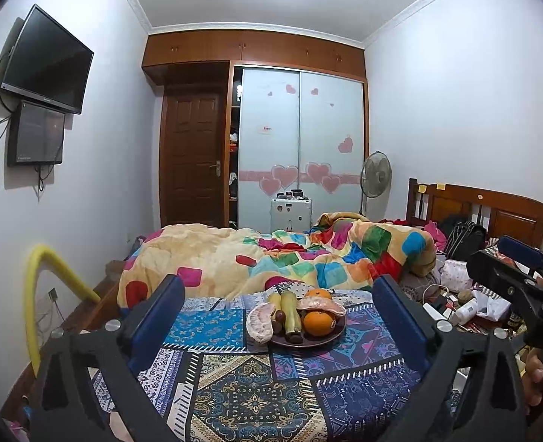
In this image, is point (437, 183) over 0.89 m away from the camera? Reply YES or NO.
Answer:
YES
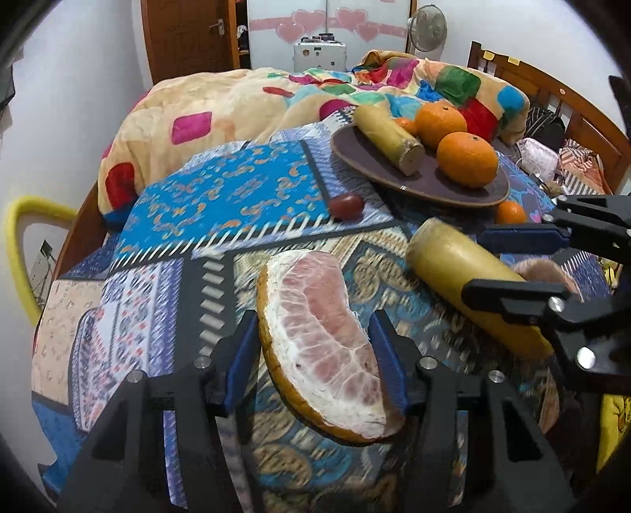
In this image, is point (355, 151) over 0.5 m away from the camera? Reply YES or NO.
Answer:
NO
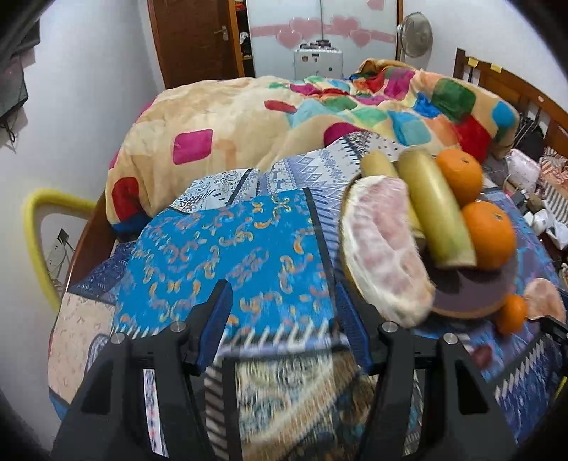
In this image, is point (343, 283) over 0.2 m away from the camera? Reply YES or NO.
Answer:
NO
